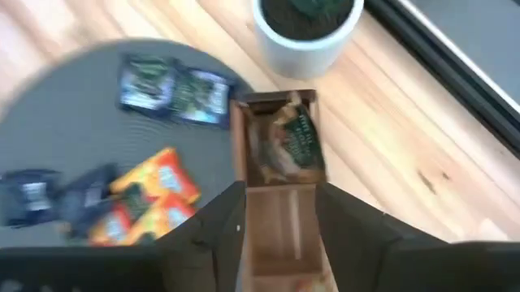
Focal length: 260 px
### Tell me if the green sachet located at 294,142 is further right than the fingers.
yes

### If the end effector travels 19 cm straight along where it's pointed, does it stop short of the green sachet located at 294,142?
no

